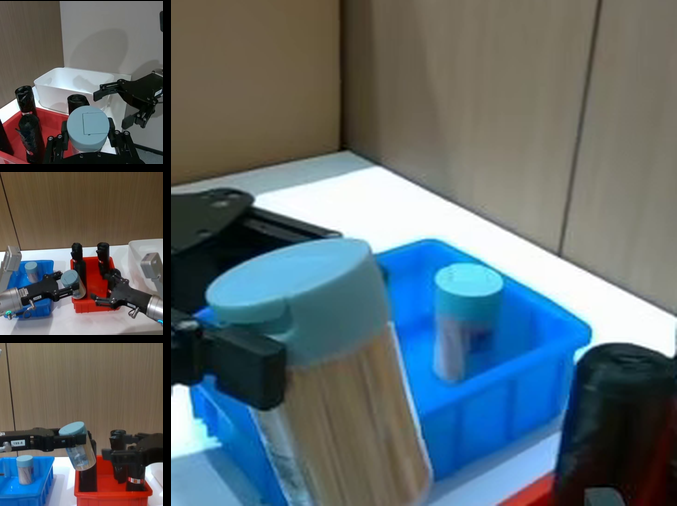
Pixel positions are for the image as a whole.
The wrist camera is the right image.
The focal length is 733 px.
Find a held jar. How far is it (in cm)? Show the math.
Location: (329, 388)
Edges: (254, 417), (401, 360)
Apparent span = √((401 - 254)² + (417 - 360)²) = 158 px
Real span ≈ 4.5 cm
Depth = focal length × real span / apparent span = 733 × 4.5 / 158 = 20.9 cm
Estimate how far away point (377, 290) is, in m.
0.207
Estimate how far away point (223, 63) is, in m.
0.827
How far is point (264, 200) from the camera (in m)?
0.833
